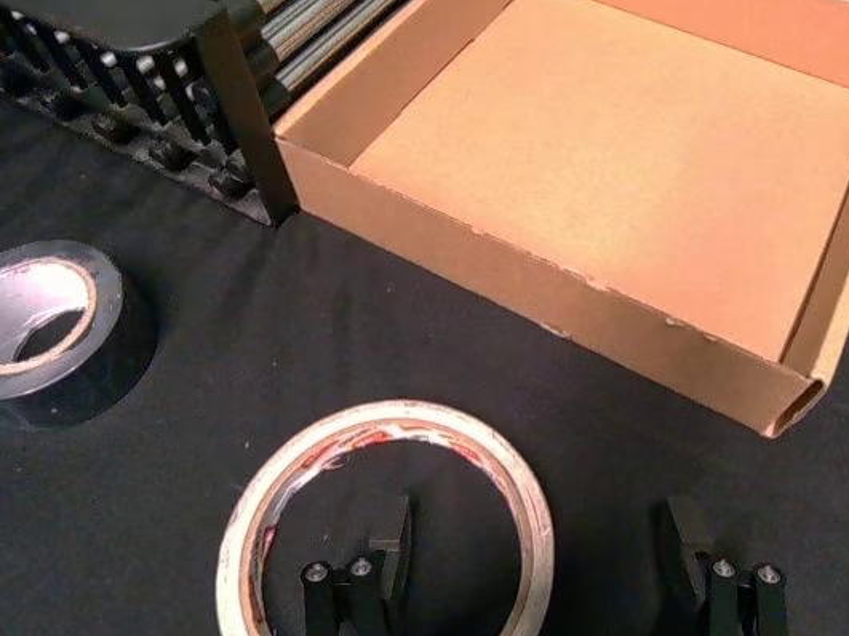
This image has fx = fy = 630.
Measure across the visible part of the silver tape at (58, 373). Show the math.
True size: about 6.0 cm
Edges: (77, 243), (77, 422)
Apparent size = 422 - 243 = 179 px
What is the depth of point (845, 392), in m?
0.215
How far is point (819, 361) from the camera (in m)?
0.175
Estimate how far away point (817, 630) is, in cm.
17.6
